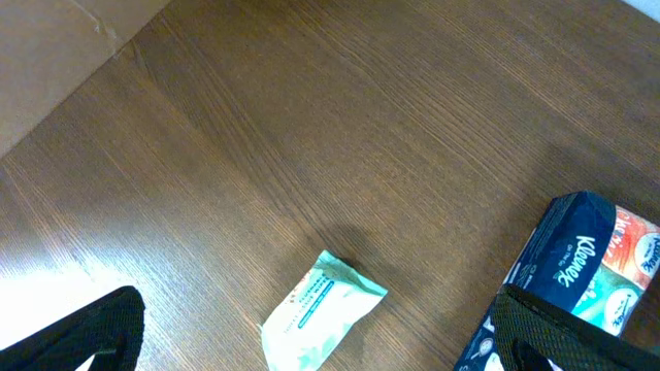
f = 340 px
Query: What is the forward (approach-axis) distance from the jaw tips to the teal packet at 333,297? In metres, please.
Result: About 0.146 meters.
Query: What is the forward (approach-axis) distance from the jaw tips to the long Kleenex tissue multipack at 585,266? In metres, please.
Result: About 0.134 meters.
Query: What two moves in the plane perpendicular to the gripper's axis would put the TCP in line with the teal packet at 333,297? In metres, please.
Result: 0.003 meters right, 0.141 meters down.
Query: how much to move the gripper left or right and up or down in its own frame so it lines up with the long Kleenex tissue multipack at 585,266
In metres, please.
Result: 0.199 meters right, 0.097 meters down.
